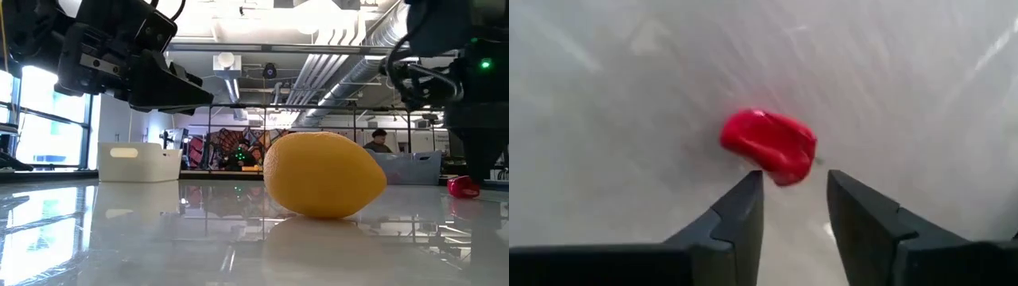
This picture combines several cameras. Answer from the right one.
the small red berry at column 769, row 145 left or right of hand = left
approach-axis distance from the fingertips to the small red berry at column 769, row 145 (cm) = 0.6
